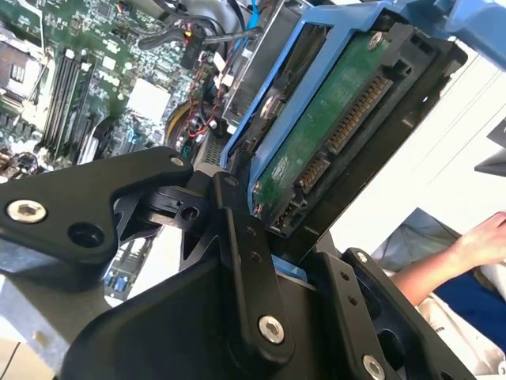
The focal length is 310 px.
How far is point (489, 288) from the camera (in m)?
0.844
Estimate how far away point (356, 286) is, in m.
0.098
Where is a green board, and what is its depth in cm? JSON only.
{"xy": [357, 62], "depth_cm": 9.6}
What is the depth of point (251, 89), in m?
0.305
